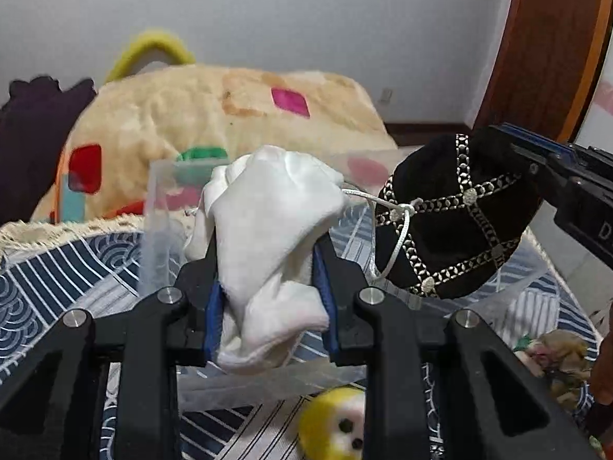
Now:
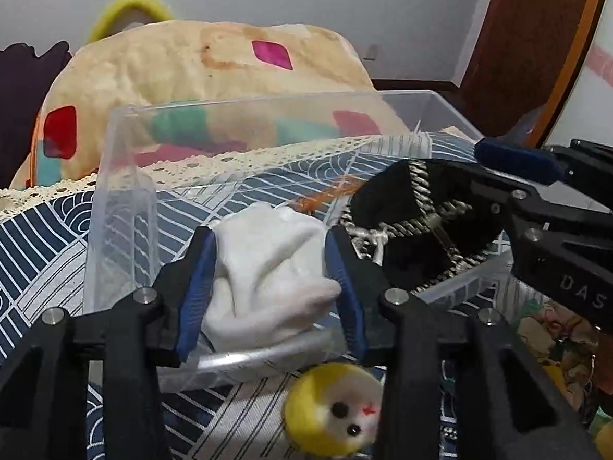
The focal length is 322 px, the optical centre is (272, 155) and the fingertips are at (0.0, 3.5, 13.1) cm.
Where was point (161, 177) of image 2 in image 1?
[190, 222]
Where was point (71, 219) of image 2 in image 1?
[105, 256]
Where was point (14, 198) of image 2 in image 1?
[47, 232]
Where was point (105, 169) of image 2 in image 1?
[145, 216]
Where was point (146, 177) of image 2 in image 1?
[177, 222]
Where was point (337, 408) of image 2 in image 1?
[344, 424]
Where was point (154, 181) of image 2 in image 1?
[184, 226]
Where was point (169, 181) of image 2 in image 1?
[196, 226]
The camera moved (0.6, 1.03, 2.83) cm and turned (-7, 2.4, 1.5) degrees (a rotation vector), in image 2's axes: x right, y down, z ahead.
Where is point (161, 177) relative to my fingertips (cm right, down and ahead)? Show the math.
Same point in image 1: (190, 222)
Lens distortion: too large to triangulate
Depth by eye ≈ 23.1 cm
Right of the camera ≈ -8.4 cm
Down from the camera ≈ 1.7 cm
From the fingertips = (right, down, depth) - fingertips = (-8.4, 1.7, 23.1) - (0.0, 3.5, 13.1) = (-8.4, -1.8, 10.0) cm
Would the fingertips close on that exact spot? no
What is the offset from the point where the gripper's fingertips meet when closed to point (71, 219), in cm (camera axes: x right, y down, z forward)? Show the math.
Same point in image 1: (105, 256)
Lens distortion: too large to triangulate
Depth by eye ≈ 20.5 cm
Right of the camera ≈ -15.2 cm
Down from the camera ≈ 4.9 cm
From the fingertips = (right, down, depth) - fingertips = (-15.2, 4.9, 20.5) - (0.0, 3.5, 13.1) = (-15.2, 1.4, 7.4) cm
Would the fingertips close on that exact spot? no
